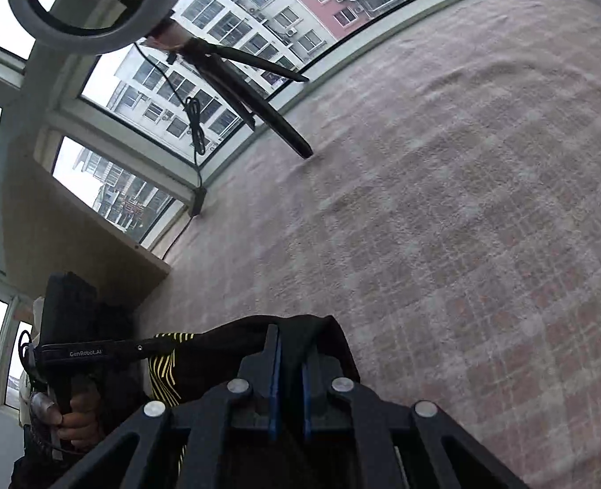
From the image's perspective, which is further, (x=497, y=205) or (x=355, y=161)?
(x=355, y=161)

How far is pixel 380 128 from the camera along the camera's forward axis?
23.6 cm

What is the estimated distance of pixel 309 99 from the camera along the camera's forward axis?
35.9 cm

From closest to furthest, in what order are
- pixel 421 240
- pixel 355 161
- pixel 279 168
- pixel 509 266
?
pixel 509 266 < pixel 421 240 < pixel 355 161 < pixel 279 168

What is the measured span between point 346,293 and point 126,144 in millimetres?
423

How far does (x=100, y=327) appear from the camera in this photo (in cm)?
38.9

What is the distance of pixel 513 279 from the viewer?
11.5cm

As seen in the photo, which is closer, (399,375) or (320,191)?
(399,375)

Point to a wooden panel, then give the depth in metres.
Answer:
(67, 240), 0.405 metres

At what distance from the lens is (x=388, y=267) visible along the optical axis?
0.17 metres

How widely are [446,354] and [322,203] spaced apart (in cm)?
16.6

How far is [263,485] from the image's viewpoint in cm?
10.1

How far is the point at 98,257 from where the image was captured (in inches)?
16.70

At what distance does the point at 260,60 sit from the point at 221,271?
27.9 cm

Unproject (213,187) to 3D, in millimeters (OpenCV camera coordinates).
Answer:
(-150, -100, 449)

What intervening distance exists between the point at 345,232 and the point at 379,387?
118 mm

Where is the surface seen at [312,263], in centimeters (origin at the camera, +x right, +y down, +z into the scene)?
(1.0, 1.5, 22.4)

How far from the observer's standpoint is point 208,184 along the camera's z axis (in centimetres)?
46.6
